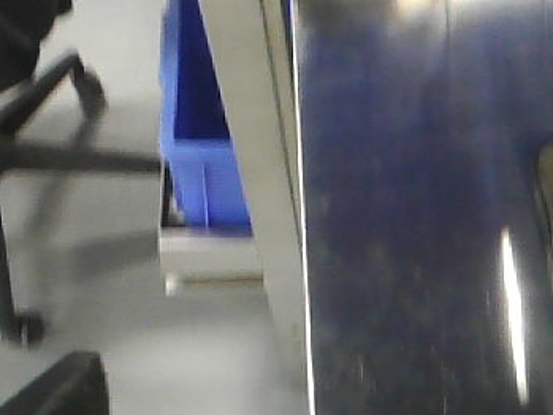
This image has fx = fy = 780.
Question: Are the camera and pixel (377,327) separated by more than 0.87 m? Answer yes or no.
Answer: No.

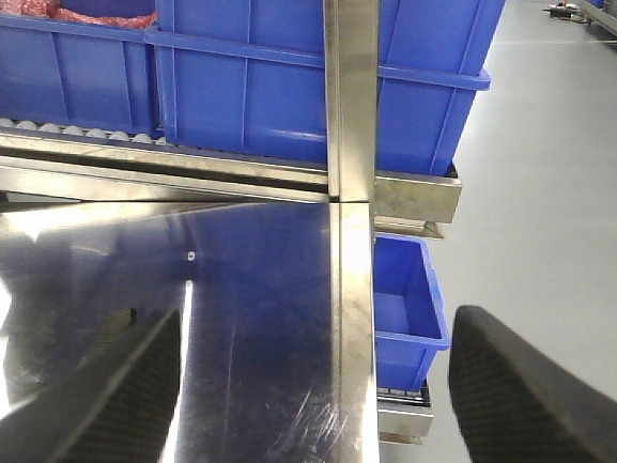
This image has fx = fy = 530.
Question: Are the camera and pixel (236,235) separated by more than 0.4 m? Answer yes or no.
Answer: Yes.

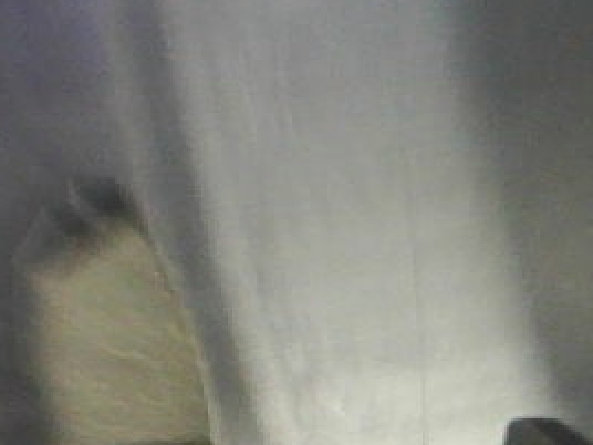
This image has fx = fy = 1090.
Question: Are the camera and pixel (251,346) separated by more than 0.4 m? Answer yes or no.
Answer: No.

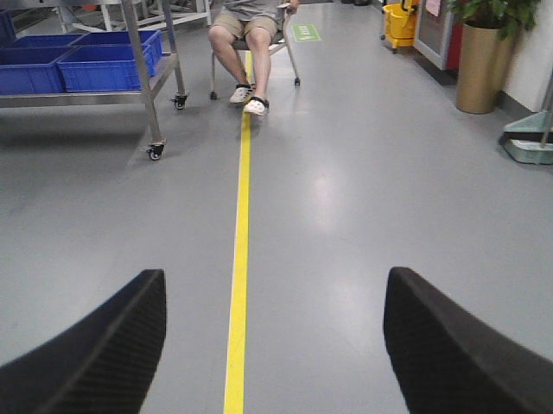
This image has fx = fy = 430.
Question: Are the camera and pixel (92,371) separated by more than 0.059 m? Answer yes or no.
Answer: Yes.

